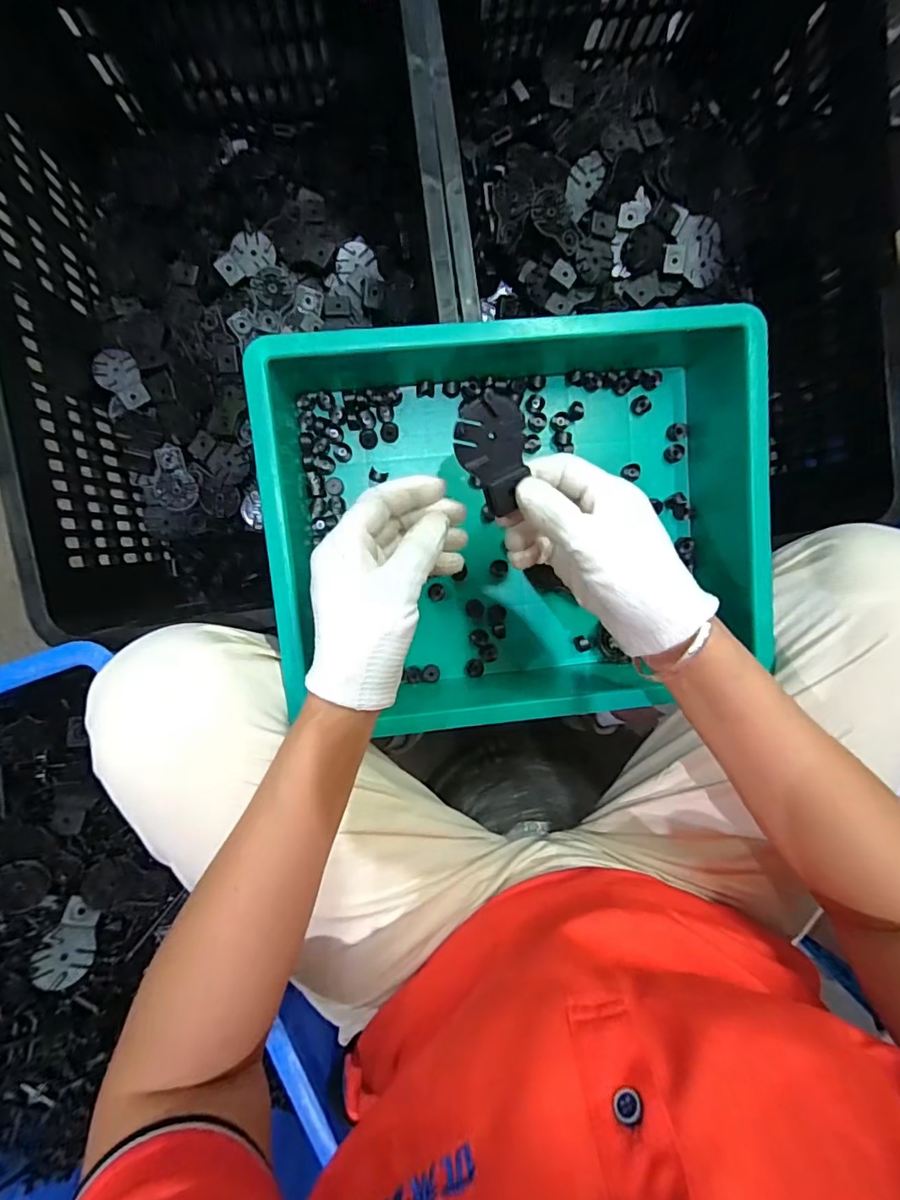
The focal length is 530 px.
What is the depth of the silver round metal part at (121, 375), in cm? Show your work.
Edges: (106, 348), (134, 411)
Real size: about 6.6 cm
Size in the image = sqrt((134 - 106)^2 + (411 - 348)^2) = 69 px
Depth = focal length * real size / size in the image = 530 * 6.6 / 69 = 50.7 cm
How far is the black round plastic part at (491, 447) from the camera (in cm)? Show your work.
Edges: (485, 391), (498, 519)
Real size: about 7.0 cm
Size in the image = sqrt((498 - 485)^2 + (519 - 391)^2) = 129 px
Depth = focal length * real size / size in the image = 530 * 7.0 / 129 = 28.8 cm
